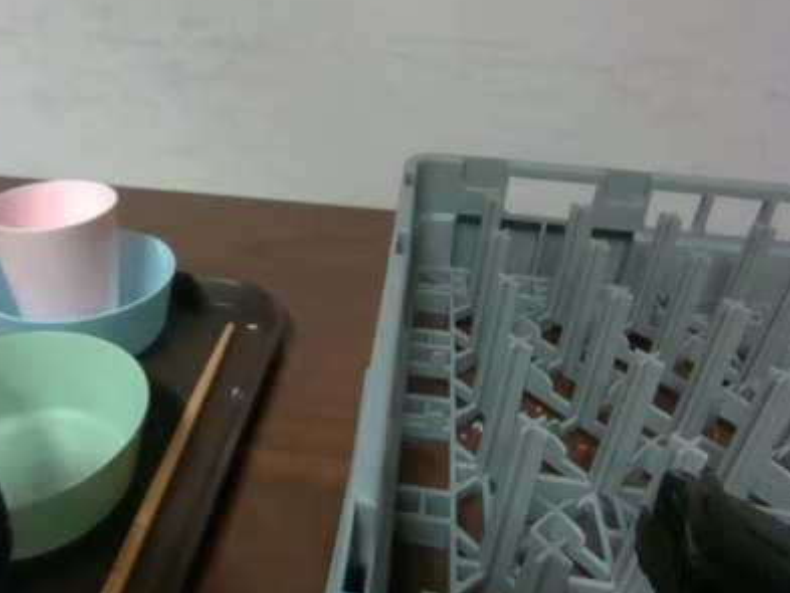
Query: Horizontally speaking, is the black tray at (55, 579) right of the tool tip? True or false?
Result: False.
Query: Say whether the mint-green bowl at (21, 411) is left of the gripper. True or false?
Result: True.
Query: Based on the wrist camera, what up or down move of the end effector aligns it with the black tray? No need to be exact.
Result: Down by 145 mm.
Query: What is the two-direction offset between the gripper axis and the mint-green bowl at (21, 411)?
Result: Left by 155 mm and down by 125 mm.
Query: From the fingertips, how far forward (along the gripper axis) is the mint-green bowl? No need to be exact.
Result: Approximately 211 mm.
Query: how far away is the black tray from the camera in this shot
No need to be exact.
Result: Approximately 265 mm.
